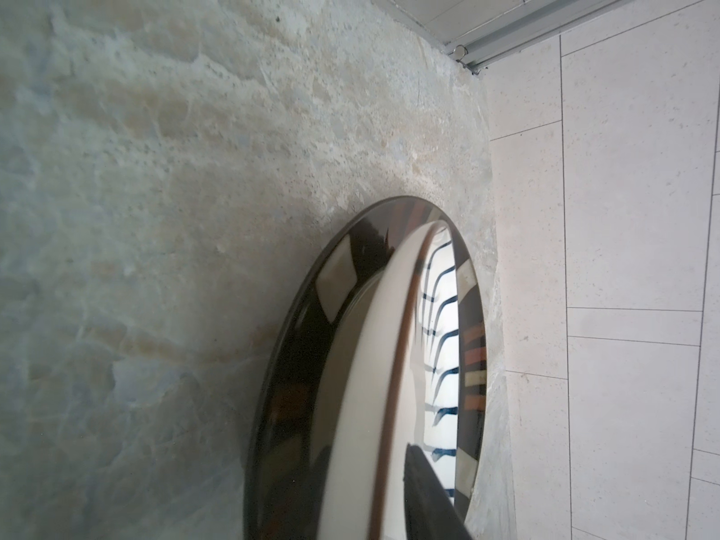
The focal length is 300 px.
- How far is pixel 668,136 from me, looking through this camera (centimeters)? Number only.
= 29.8
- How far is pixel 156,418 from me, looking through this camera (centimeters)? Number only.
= 9.3
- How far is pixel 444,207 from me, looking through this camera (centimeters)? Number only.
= 25.8
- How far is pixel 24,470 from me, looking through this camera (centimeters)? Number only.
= 7.2
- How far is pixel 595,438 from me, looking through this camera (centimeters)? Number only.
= 38.9
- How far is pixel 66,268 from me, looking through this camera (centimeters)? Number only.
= 8.0
